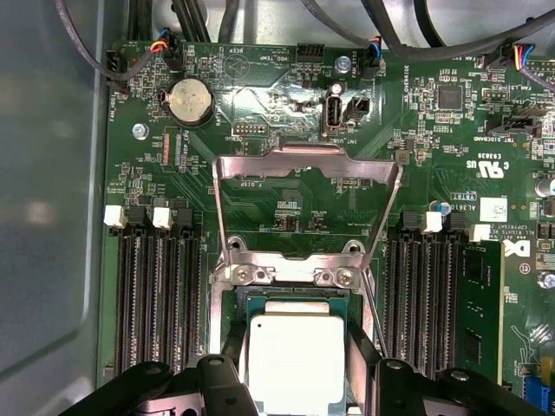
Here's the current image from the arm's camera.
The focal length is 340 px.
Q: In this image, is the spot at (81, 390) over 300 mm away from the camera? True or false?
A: False
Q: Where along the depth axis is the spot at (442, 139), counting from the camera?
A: 163 mm
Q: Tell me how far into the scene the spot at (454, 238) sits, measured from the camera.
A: 150 mm
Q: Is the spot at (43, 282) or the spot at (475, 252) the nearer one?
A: The spot at (43, 282)
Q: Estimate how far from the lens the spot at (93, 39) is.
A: 148 mm
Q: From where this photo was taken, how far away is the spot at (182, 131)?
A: 162 mm
